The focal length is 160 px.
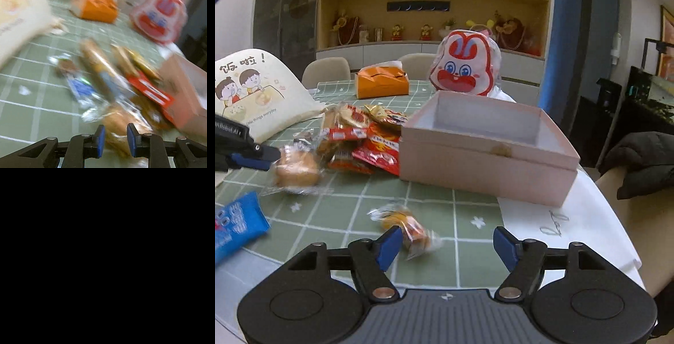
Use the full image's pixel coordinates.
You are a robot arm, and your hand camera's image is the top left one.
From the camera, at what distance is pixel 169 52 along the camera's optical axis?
0.567m

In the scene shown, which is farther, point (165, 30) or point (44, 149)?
point (165, 30)

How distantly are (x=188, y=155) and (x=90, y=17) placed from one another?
0.482 meters

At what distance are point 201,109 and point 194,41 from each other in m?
2.273

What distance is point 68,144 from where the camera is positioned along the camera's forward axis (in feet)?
0.302

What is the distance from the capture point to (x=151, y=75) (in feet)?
0.958

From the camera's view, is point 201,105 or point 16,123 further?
point 201,105

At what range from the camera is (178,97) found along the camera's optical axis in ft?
0.957

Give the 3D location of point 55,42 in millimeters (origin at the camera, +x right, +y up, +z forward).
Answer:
(-102, 87, 307)

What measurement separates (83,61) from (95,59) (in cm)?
3.7

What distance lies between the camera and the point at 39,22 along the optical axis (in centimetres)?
27.9

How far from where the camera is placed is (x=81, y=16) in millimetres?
449

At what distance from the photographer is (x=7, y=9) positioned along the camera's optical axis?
18.7cm

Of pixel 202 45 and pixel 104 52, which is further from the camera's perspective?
pixel 202 45

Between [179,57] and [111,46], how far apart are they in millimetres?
178

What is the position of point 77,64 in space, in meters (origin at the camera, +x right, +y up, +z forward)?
(-0.048, 0.035, 0.282)

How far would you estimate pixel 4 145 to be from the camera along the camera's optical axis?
0.133m

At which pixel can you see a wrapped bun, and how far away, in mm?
[119, 126], 147 mm
